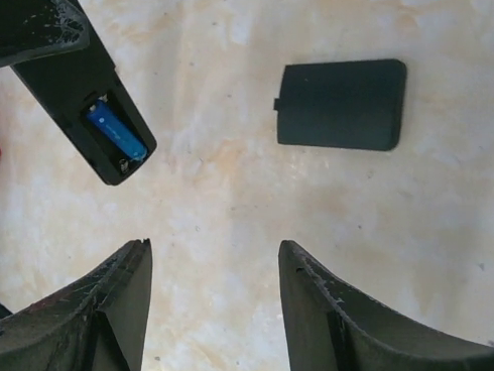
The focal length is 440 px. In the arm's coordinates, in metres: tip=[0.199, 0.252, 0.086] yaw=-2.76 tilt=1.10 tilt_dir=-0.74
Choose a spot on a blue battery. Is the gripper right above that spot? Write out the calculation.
Blue battery: at (100, 115)
Spot straight below the gripper: (315, 241)
Offset right in the picture: about -0.075 m
Offset up in the picture: about 0.058 m
Picture right, in the arm's axes = (cos(yaw), sin(yaw)) = (cos(-2.76), sin(-2.76)) = (-0.928, -0.372)
Picture up, in the arm's axes = (-sin(yaw), cos(yaw)) = (0.372, -0.928)
Move = offset right * picture right + offset up * picture up = -0.075 * (-0.928, -0.372) + 0.058 * (0.372, -0.928) = (0.091, -0.026) m
Target = tip + move = (0.199, 0.252) + (0.091, -0.026) = (0.290, 0.226) m
Length of the move = sqrt(0.091^2 + (-0.026)^2) = 0.095 m
Lined up (within 0.02 m)? 0.095 >= 0.02, so no
